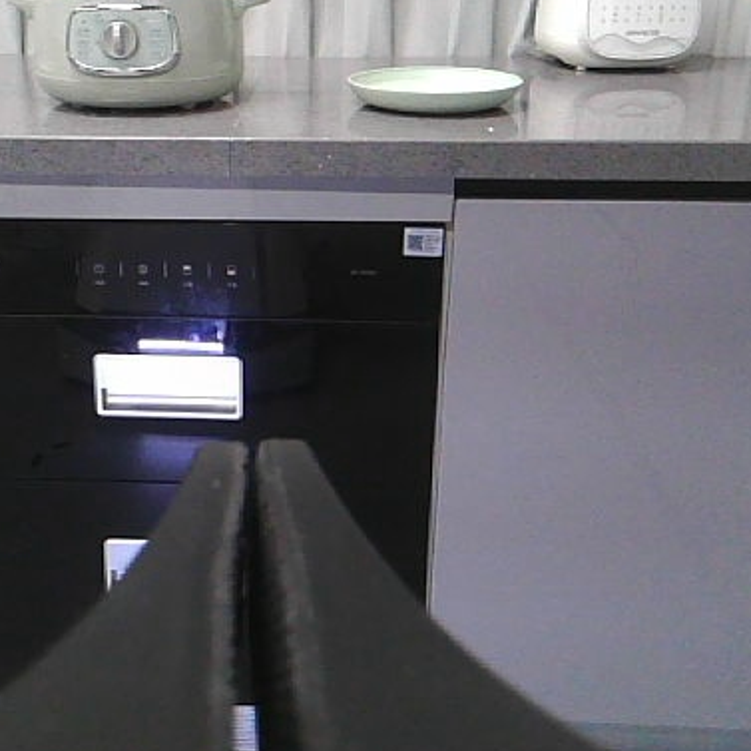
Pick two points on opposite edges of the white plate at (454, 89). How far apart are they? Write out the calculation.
Real size ≈ 17.8 cm
Edges: (353, 89), (518, 89)
Apparent size = 518 - 353 = 165 px
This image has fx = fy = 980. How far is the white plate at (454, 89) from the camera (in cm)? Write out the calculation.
Distance = focal length × real size / apparent size = 980 × 17.8 / 165 = 105.7 cm
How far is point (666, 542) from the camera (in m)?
1.11
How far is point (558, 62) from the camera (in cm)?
145.2
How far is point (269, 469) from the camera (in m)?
0.11
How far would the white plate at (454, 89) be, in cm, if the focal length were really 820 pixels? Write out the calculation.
Distance = focal length × real size / apparent size = 820 × 17.8 / 165 = 88.5 cm
